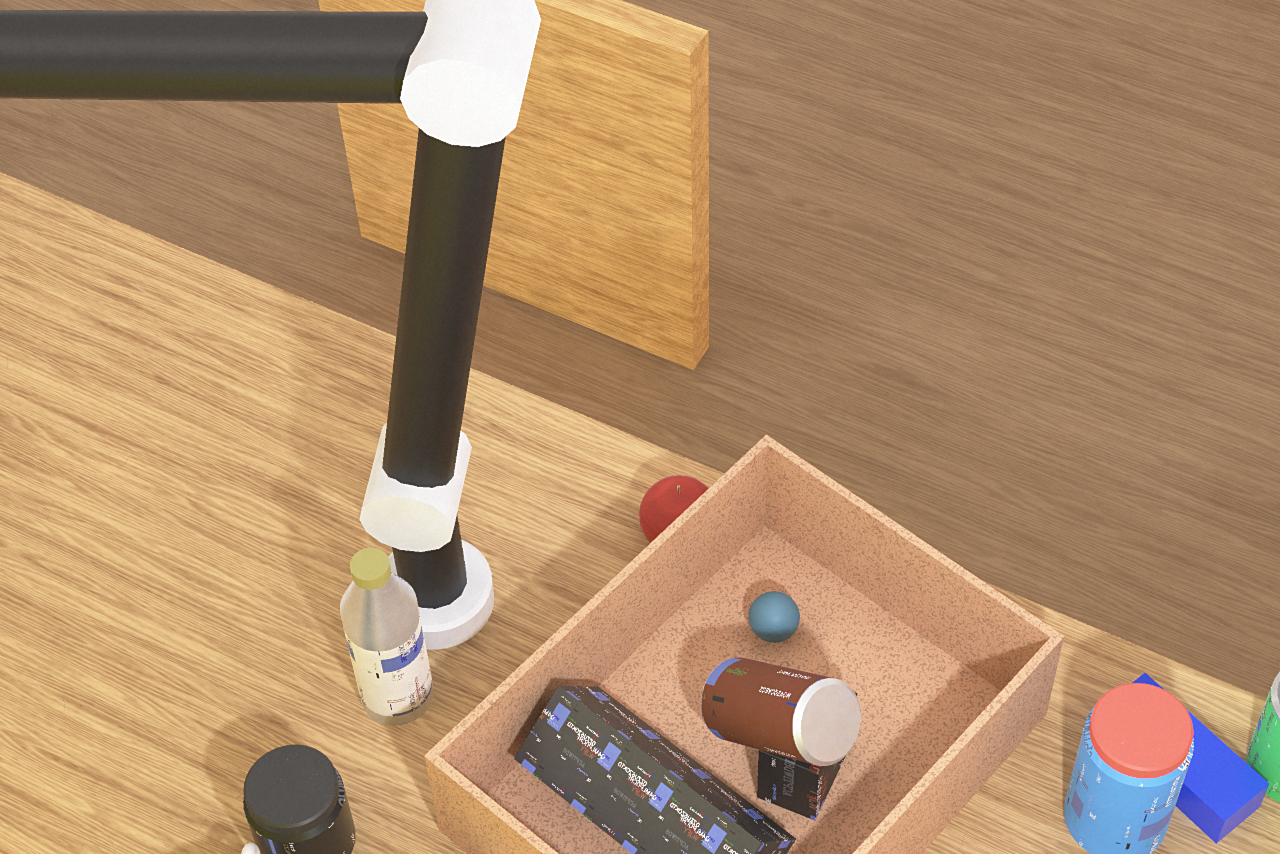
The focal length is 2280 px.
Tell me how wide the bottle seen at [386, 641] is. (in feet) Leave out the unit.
0.2
